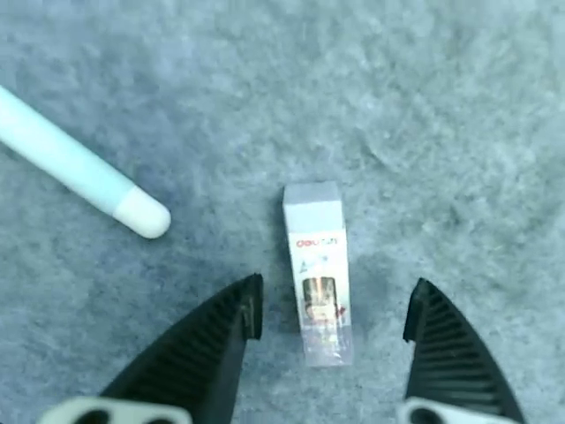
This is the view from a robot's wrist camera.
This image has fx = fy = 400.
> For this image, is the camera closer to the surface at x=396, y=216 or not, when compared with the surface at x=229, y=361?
no
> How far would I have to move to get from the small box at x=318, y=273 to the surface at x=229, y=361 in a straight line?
About 0.037 m apart.
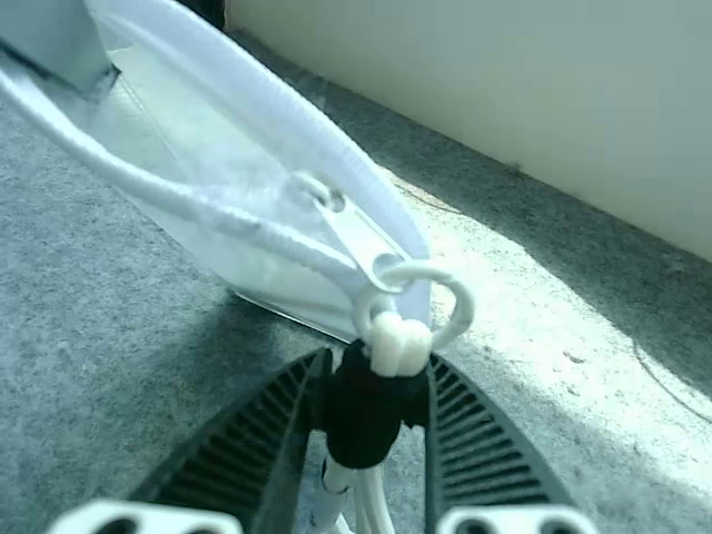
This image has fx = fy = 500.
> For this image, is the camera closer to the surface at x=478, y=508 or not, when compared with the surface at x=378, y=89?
yes
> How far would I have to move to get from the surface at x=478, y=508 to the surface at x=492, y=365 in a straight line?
About 0.228 m apart.
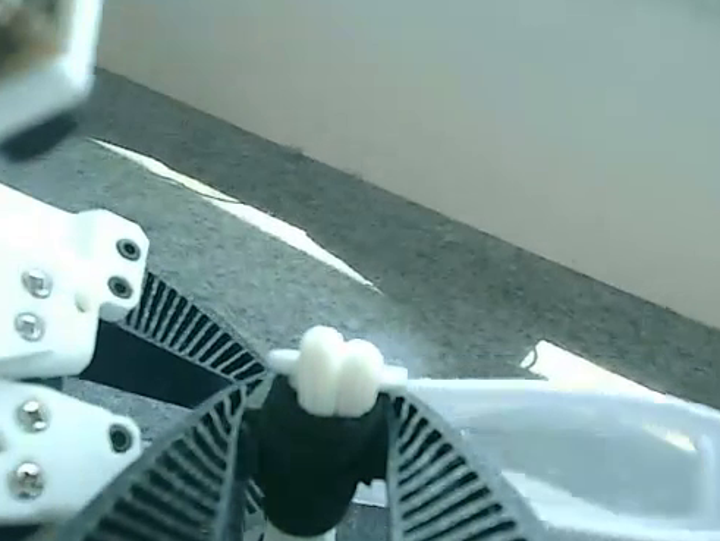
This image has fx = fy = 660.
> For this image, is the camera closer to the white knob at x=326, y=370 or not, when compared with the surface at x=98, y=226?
yes
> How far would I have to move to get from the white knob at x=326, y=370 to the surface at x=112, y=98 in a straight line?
About 0.573 m apart.
